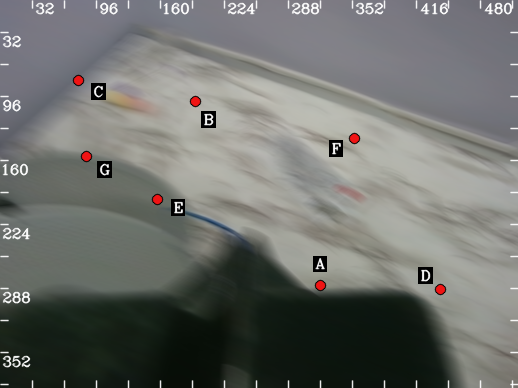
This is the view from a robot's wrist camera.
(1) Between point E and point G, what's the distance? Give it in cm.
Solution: 6.2 cm
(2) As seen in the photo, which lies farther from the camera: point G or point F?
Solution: point F
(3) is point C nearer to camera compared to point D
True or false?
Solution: false
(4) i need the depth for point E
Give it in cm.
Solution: 26.3 cm
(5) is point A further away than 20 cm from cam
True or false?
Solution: true
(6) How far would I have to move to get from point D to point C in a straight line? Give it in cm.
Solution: 81.0 cm
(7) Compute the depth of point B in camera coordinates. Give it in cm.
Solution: 59.2 cm
